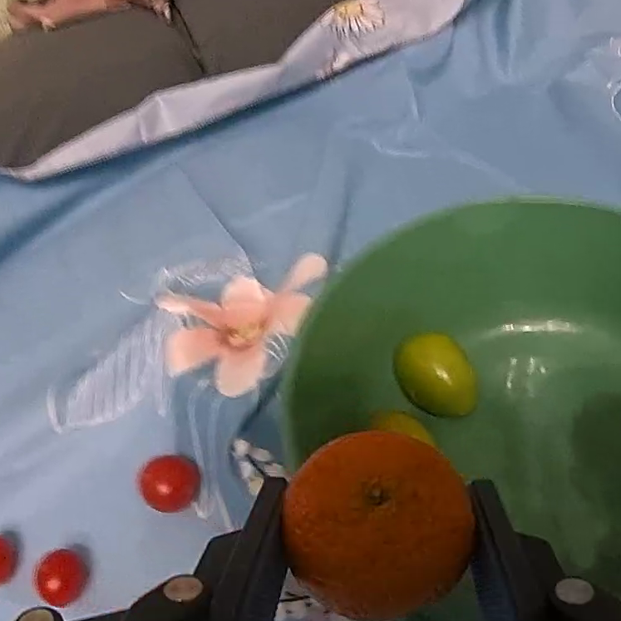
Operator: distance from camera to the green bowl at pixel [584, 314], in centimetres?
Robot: approx. 25 centimetres
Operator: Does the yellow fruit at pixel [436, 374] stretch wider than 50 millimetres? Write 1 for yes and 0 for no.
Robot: 0
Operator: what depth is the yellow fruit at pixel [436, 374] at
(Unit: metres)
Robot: approx. 0.23 metres
